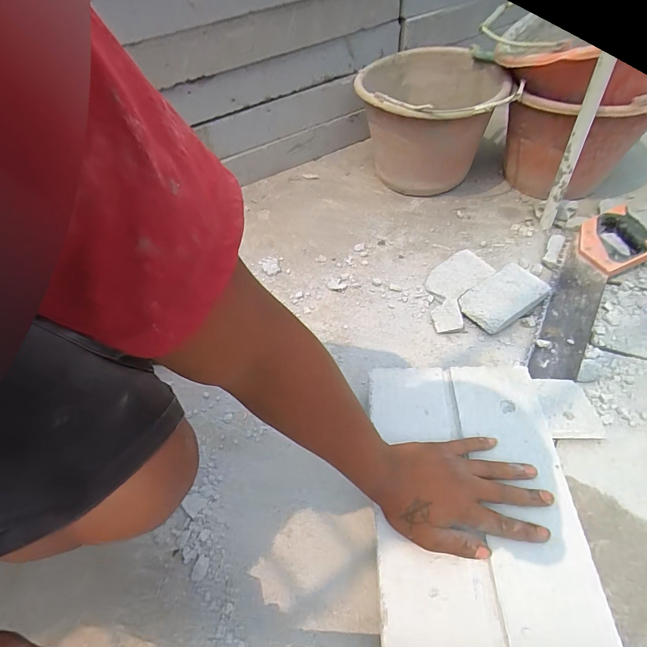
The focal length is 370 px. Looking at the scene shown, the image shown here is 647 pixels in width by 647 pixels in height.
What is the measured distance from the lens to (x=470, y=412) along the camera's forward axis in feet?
1.45

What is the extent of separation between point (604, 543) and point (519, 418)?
0.532 feet

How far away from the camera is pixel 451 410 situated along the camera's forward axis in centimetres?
44.5

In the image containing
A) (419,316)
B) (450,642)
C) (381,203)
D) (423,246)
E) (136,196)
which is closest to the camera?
(136,196)

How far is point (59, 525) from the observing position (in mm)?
218

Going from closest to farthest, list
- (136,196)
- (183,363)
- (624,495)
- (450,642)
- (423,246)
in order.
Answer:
(136,196) → (183,363) → (450,642) → (624,495) → (423,246)

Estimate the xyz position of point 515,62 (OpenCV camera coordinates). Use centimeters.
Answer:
(30.9, -42.0, 60.3)

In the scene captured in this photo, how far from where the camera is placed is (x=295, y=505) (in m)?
0.46

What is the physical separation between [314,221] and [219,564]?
0.64 m

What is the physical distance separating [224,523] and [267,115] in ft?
2.70

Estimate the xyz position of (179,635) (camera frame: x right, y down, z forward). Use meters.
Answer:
(-0.153, 0.332, 0.398)

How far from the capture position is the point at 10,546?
228mm

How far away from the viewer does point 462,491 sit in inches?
13.90

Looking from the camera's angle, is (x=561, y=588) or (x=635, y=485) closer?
(x=561, y=588)

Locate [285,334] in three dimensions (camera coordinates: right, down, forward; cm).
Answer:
(-2.6, 0.7, 25.0)

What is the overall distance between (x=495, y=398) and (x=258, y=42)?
0.76 m

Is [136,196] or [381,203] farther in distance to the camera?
[381,203]

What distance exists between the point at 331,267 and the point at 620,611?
595mm

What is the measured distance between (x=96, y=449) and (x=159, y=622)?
307mm

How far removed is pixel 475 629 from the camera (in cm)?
32.6

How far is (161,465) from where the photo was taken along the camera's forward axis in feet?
0.81

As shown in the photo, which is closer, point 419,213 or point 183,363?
point 183,363

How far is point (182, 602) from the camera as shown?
41.5cm
